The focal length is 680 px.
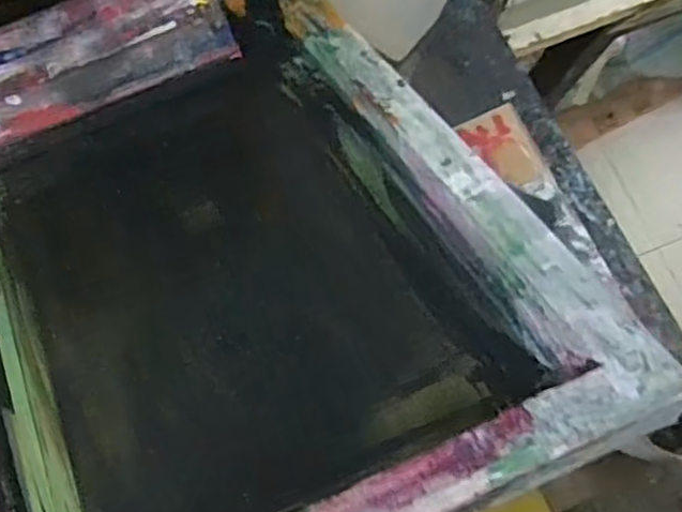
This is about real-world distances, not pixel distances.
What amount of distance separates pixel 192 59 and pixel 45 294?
0.722 ft

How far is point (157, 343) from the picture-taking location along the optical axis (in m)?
0.399

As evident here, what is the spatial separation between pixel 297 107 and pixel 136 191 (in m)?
0.135

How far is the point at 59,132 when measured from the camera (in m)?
0.501

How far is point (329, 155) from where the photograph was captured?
492mm

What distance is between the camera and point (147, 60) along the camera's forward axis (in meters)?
0.524

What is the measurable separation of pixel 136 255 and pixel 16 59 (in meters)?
0.184

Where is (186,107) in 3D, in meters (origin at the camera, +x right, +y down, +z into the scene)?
(-0.120, -0.112, 0.524)

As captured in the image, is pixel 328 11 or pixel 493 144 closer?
pixel 328 11

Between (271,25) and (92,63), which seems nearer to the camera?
(92,63)

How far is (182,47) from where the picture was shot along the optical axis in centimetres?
53.2

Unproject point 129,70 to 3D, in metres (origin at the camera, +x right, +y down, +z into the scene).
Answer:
(-0.164, -0.141, 0.519)

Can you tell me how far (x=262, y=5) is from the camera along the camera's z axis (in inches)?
22.12

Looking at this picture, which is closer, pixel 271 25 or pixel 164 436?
pixel 164 436

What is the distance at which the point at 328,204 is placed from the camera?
0.465m

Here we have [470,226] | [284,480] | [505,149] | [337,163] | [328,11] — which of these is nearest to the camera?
[284,480]

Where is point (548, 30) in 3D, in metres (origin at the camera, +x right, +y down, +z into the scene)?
(0.192, -0.214, 0.737)

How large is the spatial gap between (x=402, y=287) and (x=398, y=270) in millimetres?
12

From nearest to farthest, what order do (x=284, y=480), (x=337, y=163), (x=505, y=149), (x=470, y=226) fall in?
(x=284, y=480)
(x=470, y=226)
(x=337, y=163)
(x=505, y=149)

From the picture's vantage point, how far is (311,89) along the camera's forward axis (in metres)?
0.536

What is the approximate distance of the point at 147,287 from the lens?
1.410ft

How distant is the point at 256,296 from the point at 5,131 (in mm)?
242

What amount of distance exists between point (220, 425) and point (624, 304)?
14.73 inches
